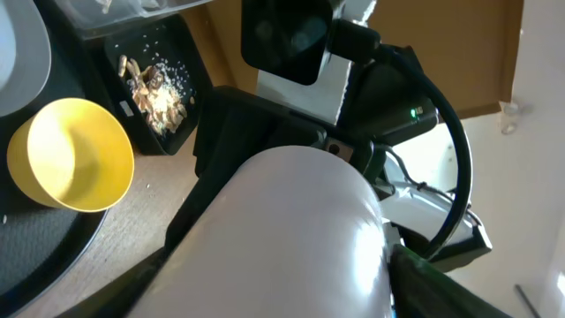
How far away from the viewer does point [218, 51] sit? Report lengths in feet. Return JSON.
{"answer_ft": 2.6}
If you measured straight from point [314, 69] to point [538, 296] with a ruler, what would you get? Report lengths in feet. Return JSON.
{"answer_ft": 16.0}
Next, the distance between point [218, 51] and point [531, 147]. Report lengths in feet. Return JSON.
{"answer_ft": 11.8}
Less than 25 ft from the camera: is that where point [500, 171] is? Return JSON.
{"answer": true}
